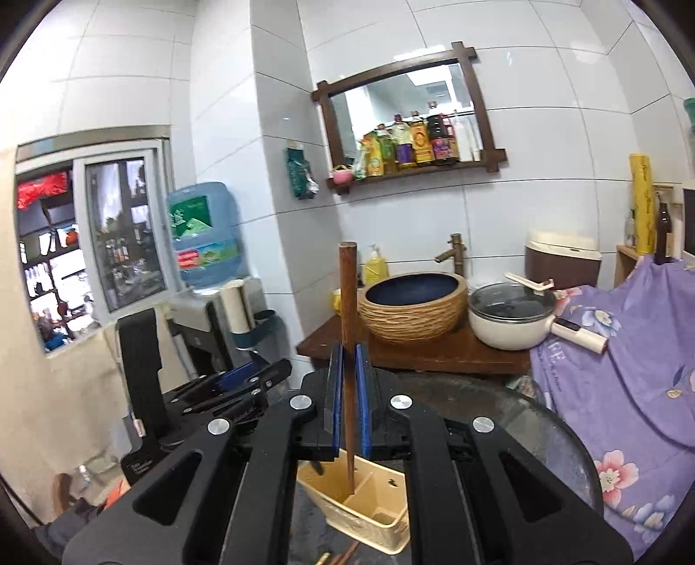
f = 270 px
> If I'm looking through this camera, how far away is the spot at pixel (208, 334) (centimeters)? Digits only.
84.3
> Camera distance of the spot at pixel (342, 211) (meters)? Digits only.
1.223
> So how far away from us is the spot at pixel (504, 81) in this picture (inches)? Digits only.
27.4
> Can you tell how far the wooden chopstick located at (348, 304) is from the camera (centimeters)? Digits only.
11.7
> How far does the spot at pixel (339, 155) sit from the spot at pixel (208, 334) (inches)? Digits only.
36.4
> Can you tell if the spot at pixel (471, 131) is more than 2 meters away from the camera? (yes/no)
No
